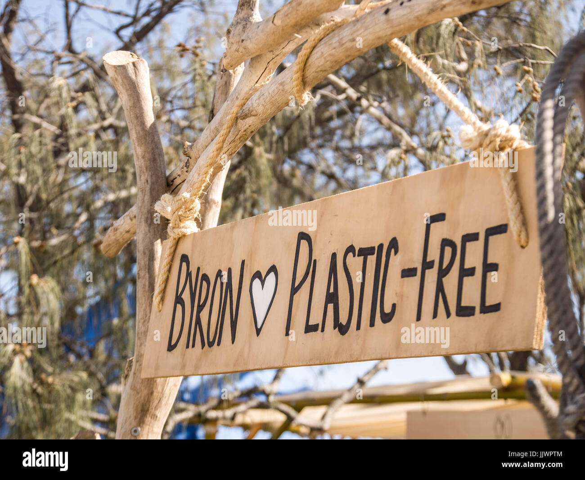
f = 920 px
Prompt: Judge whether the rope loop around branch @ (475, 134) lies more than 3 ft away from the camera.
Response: yep

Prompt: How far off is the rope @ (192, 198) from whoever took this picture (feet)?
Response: 6.6 ft

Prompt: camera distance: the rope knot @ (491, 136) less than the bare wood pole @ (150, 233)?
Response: yep

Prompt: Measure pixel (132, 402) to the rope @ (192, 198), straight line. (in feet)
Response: 1.7 ft

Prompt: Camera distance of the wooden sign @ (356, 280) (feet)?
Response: 5.3 ft

